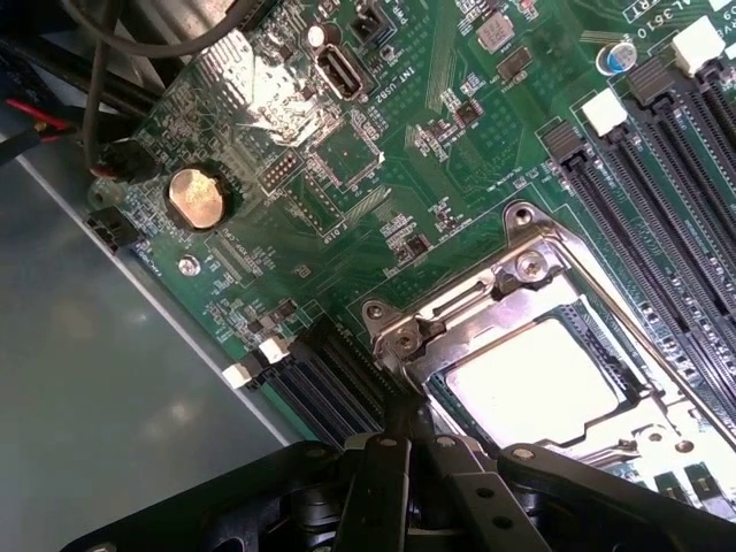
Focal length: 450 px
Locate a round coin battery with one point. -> x=194, y=196
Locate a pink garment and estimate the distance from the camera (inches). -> There isn't a pink garment in this view.
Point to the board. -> x=346, y=161
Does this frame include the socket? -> yep
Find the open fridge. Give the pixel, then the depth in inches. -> I can't find the open fridge in this picture.
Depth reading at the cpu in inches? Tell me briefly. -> Looks like 5.5 inches.
